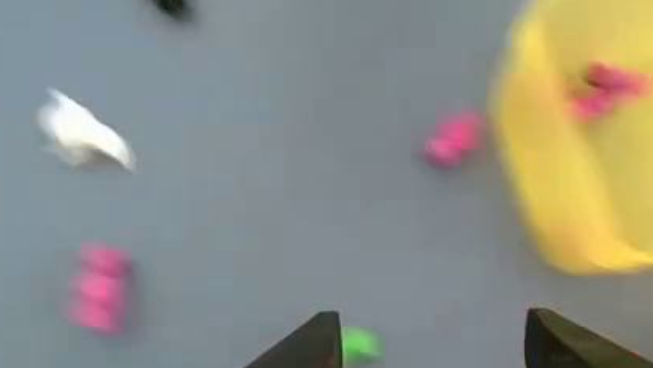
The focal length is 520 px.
The distance separating the white ghost trinket at 87,140 from the fingertips is 19.4 cm.
